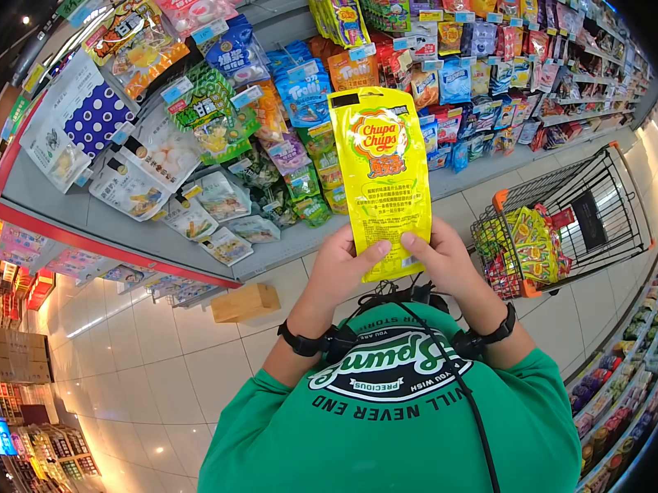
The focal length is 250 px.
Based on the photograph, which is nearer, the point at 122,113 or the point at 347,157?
the point at 347,157

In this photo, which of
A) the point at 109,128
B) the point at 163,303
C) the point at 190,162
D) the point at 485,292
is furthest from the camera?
the point at 163,303

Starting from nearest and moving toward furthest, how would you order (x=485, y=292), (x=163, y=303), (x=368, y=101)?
(x=368, y=101) < (x=485, y=292) < (x=163, y=303)

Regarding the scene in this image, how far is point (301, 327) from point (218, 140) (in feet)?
1.932

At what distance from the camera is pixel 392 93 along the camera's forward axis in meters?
0.248

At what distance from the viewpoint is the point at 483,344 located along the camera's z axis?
11.81 inches

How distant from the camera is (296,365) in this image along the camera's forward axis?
360mm

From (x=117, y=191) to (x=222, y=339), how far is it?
1.281m

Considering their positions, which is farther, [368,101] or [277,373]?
[277,373]

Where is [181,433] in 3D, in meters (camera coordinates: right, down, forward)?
(-1.287, 1.671, 1.496)

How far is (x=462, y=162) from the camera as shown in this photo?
1275mm

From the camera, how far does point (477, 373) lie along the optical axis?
0.780ft

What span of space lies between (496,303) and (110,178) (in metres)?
1.066

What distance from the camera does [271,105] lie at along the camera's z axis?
0.685 meters

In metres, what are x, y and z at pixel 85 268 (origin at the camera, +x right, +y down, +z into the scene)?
(-1.081, 0.088, 0.726)

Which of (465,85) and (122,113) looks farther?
(465,85)

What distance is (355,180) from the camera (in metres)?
0.279

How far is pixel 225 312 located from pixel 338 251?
4.104ft

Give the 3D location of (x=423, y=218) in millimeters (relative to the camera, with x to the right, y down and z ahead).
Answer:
(114, -34, 289)

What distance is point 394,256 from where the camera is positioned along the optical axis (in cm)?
30.8

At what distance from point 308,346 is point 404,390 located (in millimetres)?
159

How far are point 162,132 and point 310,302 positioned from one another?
712 millimetres

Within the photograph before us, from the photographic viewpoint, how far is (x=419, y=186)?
10.71 inches
